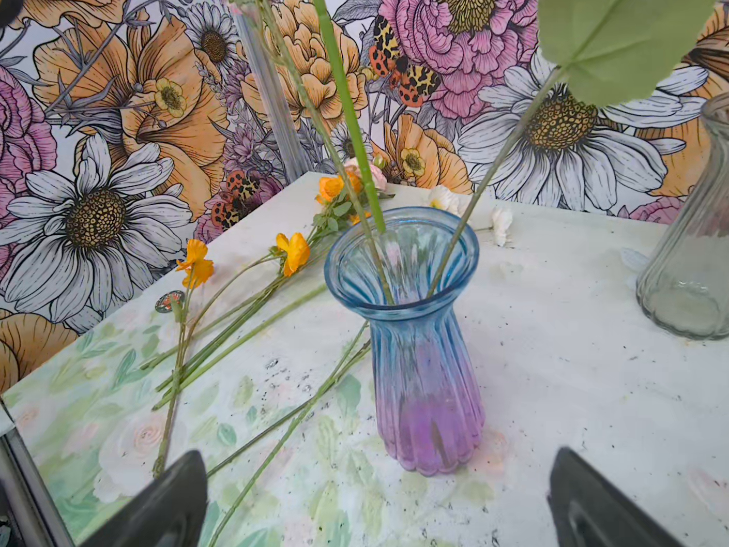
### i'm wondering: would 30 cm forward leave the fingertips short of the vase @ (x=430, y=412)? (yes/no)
No

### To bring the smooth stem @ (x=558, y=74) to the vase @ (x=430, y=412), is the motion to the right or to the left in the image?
Left

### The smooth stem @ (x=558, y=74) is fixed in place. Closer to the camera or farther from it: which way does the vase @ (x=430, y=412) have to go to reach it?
Closer

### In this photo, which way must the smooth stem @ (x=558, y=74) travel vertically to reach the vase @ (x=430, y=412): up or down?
Down

